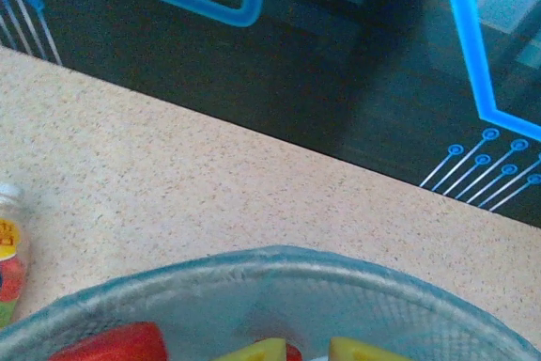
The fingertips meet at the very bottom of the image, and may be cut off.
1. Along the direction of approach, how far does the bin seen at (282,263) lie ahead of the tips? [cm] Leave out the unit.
3.1
